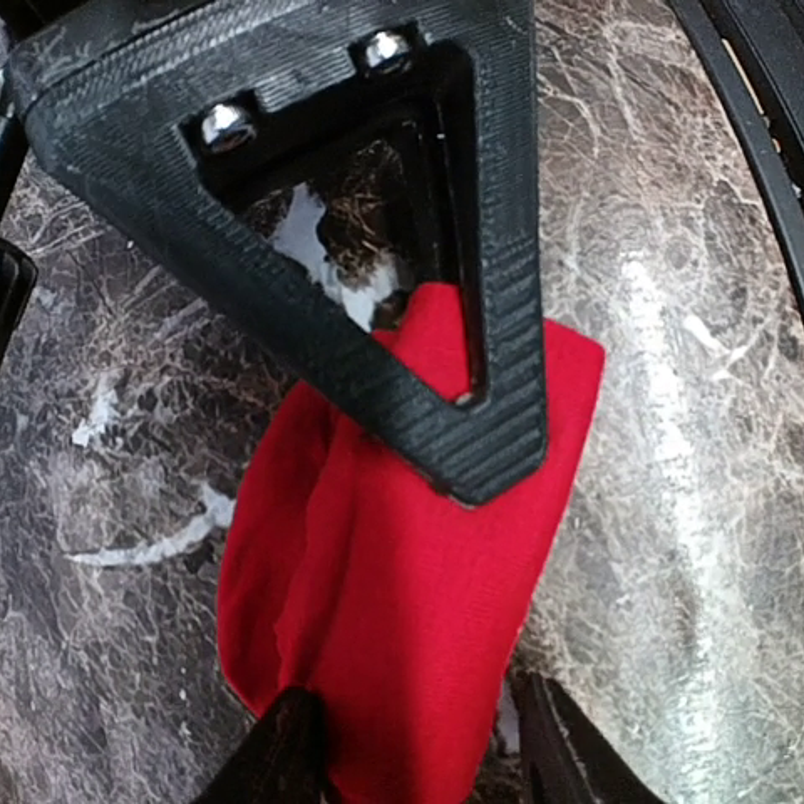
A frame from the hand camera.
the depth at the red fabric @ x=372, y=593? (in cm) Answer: 8.3 cm
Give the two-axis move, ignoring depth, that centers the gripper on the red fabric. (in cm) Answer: left: 0.7 cm and up: 2.4 cm
